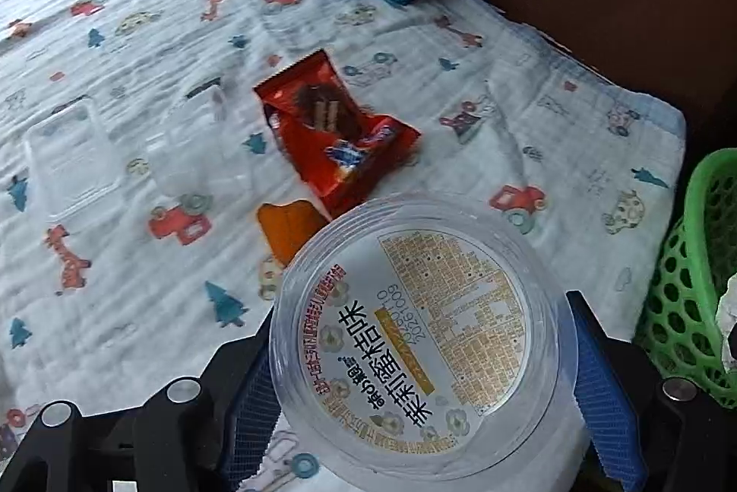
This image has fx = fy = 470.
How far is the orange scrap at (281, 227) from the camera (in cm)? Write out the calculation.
Physical size ≈ 3.3 cm
Edge pixels: (267, 243), (307, 200)
Apparent size = sqrt((307 - 267)^2 + (243 - 200)^2) = 59 px
Distance = focal length * physical size / apparent size = 470 * 3.3 / 59 = 26.3 cm
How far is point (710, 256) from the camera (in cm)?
42.0
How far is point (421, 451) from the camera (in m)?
0.09
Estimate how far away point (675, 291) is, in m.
0.28
